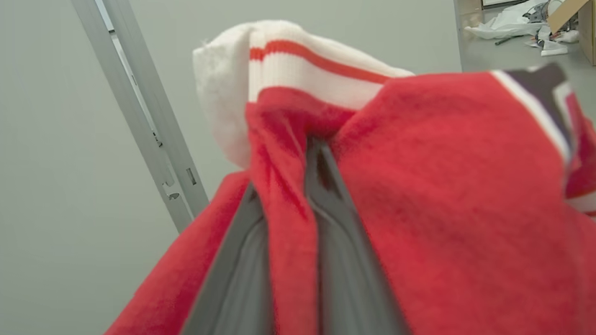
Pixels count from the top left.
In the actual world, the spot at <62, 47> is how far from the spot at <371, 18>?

74.9 cm

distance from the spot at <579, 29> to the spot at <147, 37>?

225.8 cm

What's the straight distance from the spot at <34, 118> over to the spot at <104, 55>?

13.8 cm

